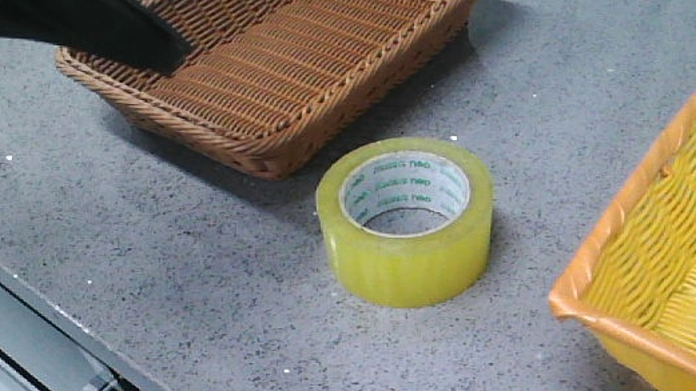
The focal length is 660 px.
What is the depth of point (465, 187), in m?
0.410
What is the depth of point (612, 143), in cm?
49.4
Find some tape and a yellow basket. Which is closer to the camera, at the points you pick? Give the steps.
Tape: pixel (412, 174), depth ≈ 44.4 cm
Yellow basket: pixel (681, 280), depth ≈ 38.2 cm
Comparison: 38.2 < 44.4
Closer to the camera: yellow basket
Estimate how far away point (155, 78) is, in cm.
57.9
